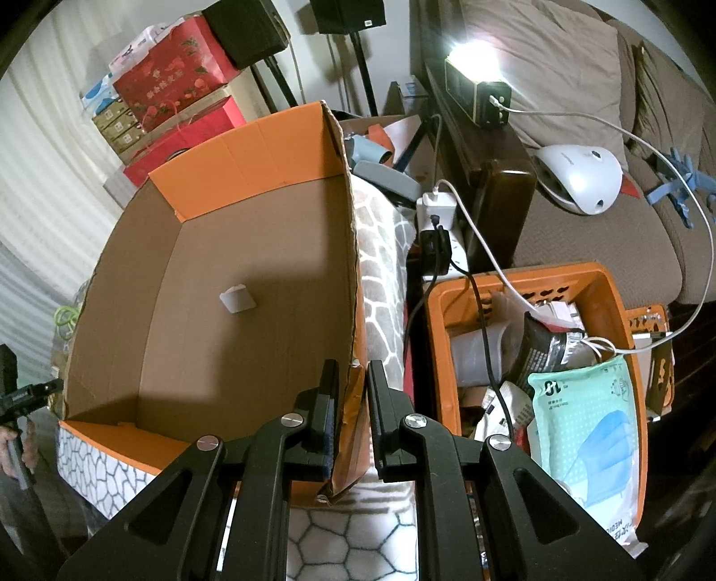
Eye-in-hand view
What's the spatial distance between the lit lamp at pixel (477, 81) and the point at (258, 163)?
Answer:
About 12.4 inches.
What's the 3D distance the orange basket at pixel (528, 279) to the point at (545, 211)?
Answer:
About 11.3 inches.
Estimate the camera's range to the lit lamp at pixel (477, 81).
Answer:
About 10.3 inches.
